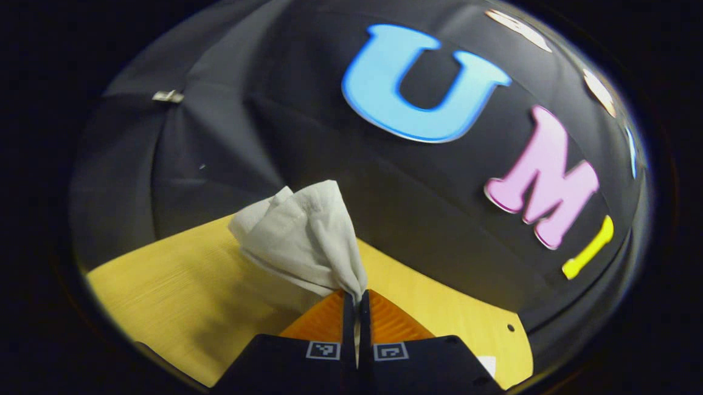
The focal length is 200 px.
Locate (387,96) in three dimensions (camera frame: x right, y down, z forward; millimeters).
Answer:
(71, -237, 349)

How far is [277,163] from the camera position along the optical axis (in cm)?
57.6

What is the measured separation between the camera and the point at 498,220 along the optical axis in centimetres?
38.5

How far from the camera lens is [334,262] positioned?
13.0 centimetres

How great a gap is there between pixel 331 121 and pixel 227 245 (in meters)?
0.38

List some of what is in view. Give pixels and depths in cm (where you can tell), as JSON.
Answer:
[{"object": "white trousers", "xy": [301, 239], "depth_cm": 13.8}, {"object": "wooden table", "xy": [171, 293]}]

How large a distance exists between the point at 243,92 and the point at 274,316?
0.65 m

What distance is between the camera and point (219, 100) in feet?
1.43

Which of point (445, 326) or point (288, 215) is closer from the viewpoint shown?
point (288, 215)

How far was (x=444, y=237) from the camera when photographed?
458mm

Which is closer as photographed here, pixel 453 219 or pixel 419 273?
pixel 453 219

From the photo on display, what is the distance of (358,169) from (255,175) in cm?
36.8

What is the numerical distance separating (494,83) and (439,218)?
1.312 feet

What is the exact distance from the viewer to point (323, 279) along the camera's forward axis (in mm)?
134

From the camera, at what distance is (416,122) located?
0.35 m

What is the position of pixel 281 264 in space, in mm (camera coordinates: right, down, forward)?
(-54, 57, 133)

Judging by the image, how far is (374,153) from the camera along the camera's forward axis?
43.0 cm
